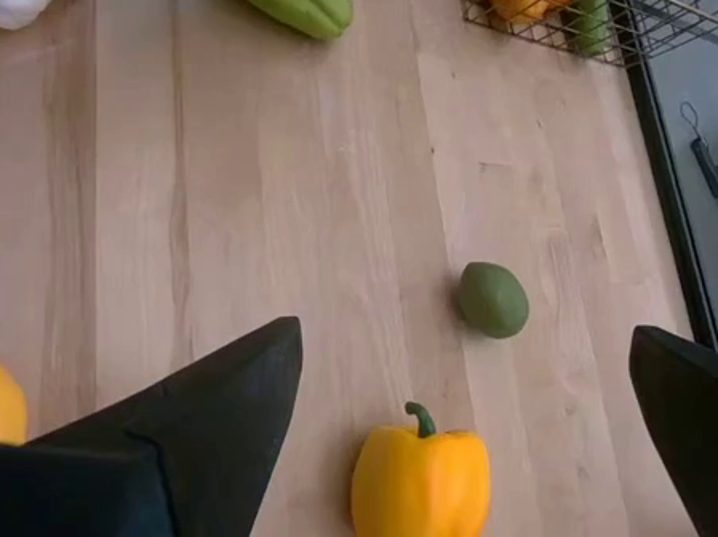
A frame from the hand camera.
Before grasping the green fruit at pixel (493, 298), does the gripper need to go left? No.
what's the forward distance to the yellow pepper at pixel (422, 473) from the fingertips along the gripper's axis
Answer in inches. 4.8 in.
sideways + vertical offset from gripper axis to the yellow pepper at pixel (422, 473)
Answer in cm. Left by 1.2 cm / down by 15.2 cm.
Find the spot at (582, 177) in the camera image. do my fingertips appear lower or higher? Lower.
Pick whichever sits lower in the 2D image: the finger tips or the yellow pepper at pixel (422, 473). The yellow pepper at pixel (422, 473).
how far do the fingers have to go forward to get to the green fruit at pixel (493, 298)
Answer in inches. 9.4 in.
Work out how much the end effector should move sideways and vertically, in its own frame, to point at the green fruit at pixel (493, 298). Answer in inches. Right by 1.5 in / down by 4.1 in.
